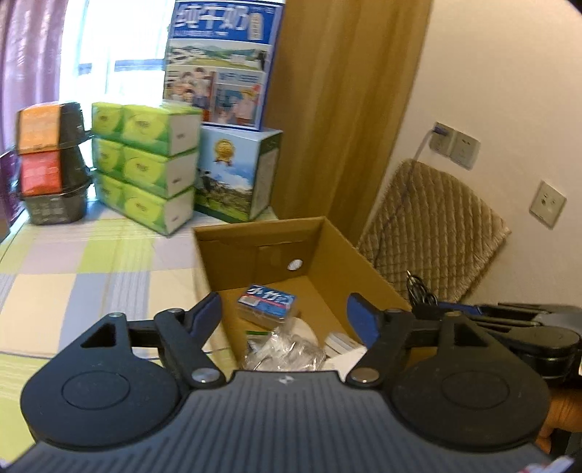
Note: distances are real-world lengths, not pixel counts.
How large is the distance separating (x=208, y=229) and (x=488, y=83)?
2.594 ft

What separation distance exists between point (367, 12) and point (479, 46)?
343 mm

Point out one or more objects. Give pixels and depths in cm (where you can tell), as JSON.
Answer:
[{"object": "clear plastic packet", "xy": [287, 351]}, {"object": "blue-labelled pack", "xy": [267, 304], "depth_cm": 37.8}, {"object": "open cardboard box", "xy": [342, 251], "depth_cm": 40.4}]

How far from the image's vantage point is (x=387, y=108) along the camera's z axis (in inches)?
30.38

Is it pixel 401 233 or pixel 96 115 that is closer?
pixel 96 115

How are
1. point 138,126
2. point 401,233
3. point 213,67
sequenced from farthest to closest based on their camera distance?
point 401,233 > point 213,67 > point 138,126

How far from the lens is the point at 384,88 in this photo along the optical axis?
72.1cm

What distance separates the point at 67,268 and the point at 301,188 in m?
0.66

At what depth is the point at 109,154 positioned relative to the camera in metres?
0.47

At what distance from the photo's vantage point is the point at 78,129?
1.303ft

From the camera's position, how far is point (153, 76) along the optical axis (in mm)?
1297

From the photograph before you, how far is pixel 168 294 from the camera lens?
402 mm

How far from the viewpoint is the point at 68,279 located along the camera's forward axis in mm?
358

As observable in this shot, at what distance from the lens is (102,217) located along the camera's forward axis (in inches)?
20.28

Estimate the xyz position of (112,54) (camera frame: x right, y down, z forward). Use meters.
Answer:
(-0.980, -1.000, 1.055)

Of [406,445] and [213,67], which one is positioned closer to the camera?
[406,445]

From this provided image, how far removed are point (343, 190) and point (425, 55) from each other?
565mm

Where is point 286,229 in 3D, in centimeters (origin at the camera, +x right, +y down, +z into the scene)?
(0.1, -0.3, 41.2)
